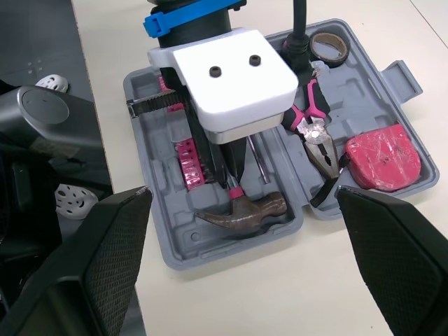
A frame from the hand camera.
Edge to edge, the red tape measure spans 60 mm.
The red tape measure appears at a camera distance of 238 mm.
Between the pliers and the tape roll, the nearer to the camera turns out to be the pliers.
